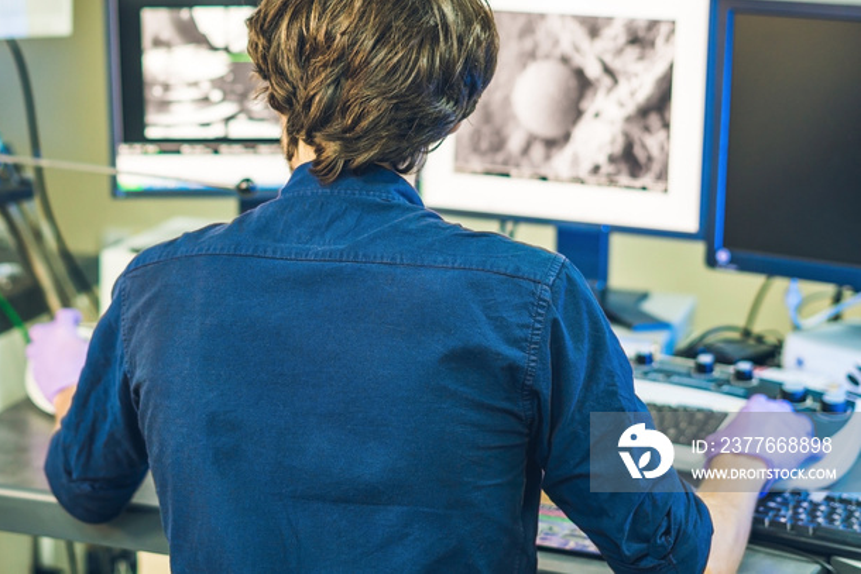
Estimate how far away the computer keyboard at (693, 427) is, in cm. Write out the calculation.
Endpoints: (647, 405), (729, 415)
Physical span ≈ 8.1 cm
Span in pixels = sqrt((729 - 647)^2 + (415 - 405)^2) = 83 px
Focal length ≈ 2110 px
Depth = focal length * physical span / span in pixels = 2110 * 8.1 / 83 = 205.9 cm
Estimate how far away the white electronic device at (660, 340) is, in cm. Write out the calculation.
Endpoints: (611, 324), (691, 324)
Physical span ≈ 9.2 cm
Span in pixels = 691 - 611 = 80 px
Depth = focal length * physical span / span in pixels = 2110 * 9.2 / 80 = 242.7 cm
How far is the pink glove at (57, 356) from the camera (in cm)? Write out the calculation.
Endpoints: (52, 319), (52, 404)
Physical span ≈ 8.7 cm
Span in pixels = 404 - 319 = 85 px
Depth = focal length * physical span / span in pixels = 2110 * 8.7 / 85 = 216.0 cm
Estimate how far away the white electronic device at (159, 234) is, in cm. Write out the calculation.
Endpoints: (99, 313), (223, 220)
Physical span ≈ 17.5 cm
Span in pixels = sqrt((223 - 99)^2 + (313 - 220)^2) = 155 px
Depth = focal length * physical span / span in pixels = 2110 * 17.5 / 155 = 238.2 cm
